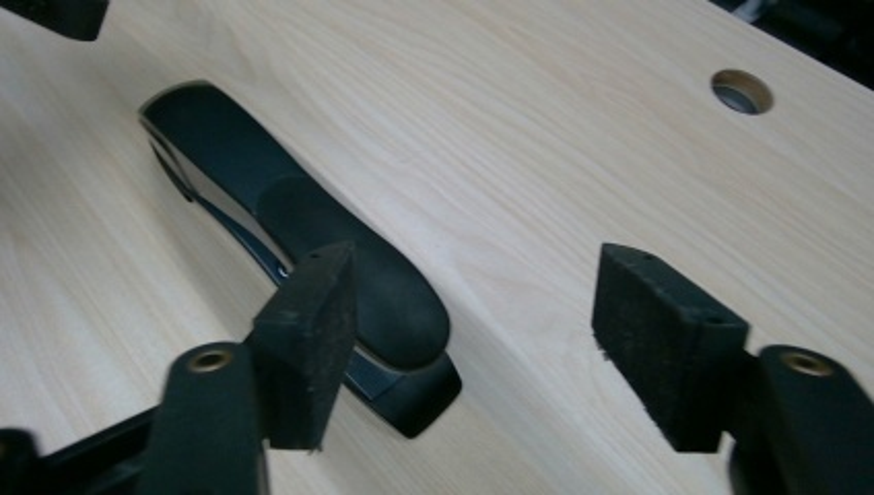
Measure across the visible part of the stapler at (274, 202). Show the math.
Real span ≈ 20.9 cm
Edge pixels: (174, 87), (449, 405)
Span in the image = √((449 - 174)² + (405 - 87)²) = 420 px
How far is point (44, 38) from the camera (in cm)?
32.9
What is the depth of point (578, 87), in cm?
33.6
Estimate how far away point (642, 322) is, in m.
0.081
